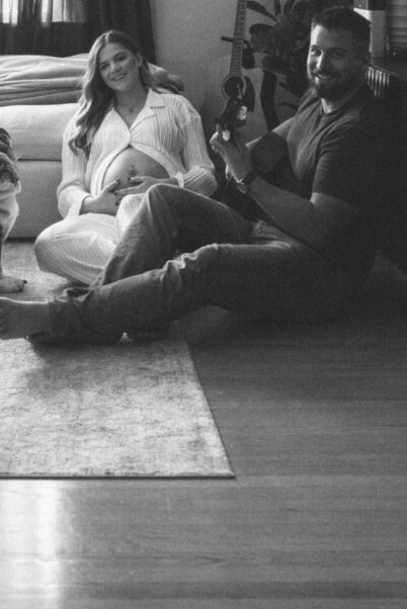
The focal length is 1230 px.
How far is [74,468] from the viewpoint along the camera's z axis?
255 centimetres

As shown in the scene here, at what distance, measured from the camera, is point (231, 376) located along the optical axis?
3162 mm

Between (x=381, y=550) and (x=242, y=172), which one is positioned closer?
(x=381, y=550)

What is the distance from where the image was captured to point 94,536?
7.35 feet

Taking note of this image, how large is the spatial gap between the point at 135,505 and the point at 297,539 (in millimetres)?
337

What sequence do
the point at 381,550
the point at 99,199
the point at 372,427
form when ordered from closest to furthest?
1. the point at 381,550
2. the point at 372,427
3. the point at 99,199

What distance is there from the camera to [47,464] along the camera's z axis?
8.41 ft

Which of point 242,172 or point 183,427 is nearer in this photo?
point 183,427

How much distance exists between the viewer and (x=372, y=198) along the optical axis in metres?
3.41

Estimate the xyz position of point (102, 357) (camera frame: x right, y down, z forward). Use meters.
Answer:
(-0.27, 0.14, 3.30)

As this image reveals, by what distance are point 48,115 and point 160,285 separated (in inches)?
70.5

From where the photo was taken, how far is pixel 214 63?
5811 mm

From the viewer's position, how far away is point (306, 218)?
133 inches

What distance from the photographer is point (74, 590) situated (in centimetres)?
204

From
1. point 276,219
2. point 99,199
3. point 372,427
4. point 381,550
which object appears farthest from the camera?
point 99,199

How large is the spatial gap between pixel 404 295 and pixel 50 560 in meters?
2.05

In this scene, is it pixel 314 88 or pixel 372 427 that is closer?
pixel 372 427

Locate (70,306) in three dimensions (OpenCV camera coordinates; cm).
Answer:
(-36, 0, 330)

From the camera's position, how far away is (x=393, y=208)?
3.74 meters

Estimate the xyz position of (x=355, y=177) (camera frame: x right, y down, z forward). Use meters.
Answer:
(0.42, -0.35, 3.38)

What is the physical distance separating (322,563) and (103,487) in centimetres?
53

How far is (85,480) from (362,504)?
56 centimetres

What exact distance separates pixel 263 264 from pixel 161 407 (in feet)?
2.03
